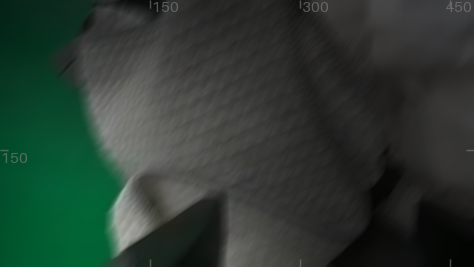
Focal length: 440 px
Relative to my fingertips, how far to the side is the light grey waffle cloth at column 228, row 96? Left: 3.2 cm
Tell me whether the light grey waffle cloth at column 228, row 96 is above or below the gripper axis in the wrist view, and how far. Up: 1.0 cm
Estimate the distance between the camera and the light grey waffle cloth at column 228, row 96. 18.0 cm
